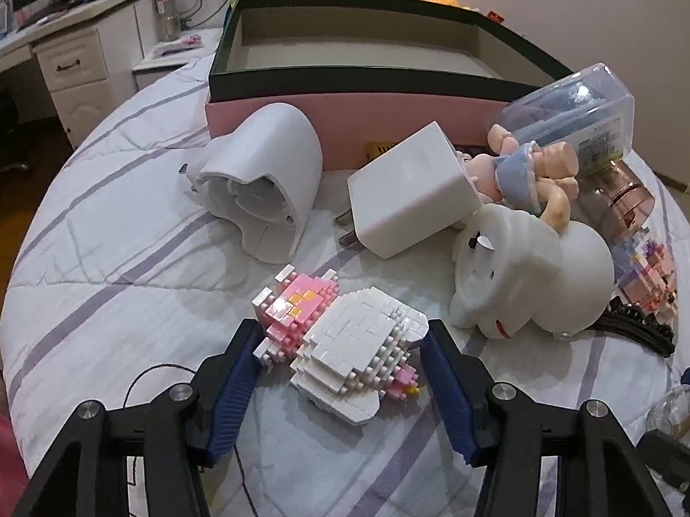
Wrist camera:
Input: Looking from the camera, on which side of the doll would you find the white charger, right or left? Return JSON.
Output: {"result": "left"}
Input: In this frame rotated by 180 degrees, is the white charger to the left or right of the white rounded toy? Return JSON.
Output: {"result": "right"}
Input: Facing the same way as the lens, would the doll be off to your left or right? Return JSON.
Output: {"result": "right"}
